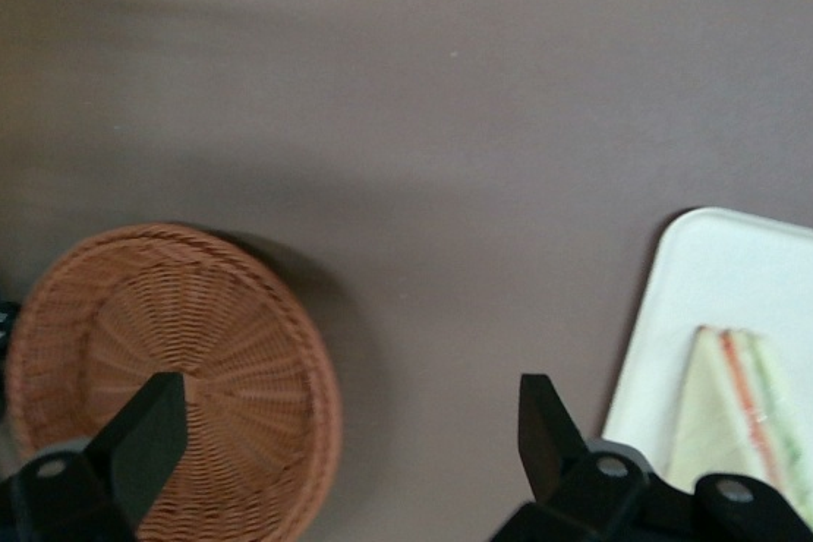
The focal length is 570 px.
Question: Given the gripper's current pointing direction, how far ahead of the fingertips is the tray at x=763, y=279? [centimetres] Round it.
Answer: 24

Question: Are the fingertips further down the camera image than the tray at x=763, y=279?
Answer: yes

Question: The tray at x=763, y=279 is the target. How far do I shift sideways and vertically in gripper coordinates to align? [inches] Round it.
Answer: 11 right; 2 down

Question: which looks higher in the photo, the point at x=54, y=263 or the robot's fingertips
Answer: the point at x=54, y=263

